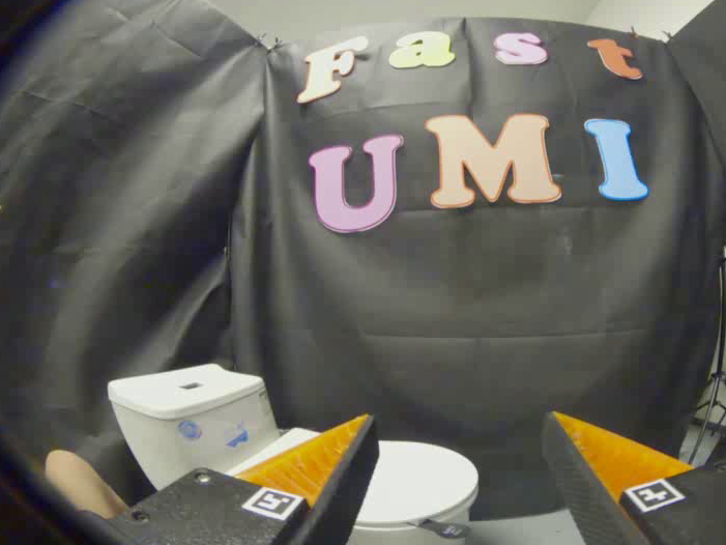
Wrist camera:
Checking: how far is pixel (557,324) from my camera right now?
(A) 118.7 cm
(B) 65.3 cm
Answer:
(B)
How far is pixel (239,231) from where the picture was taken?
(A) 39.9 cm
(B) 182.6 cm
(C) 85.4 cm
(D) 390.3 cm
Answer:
(C)
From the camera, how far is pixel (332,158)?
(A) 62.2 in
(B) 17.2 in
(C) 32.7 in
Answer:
(C)
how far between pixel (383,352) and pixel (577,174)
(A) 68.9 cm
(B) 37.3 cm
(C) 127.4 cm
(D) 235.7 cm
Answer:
(A)
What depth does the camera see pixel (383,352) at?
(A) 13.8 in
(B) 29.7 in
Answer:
(B)
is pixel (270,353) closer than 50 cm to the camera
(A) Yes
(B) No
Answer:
(B)
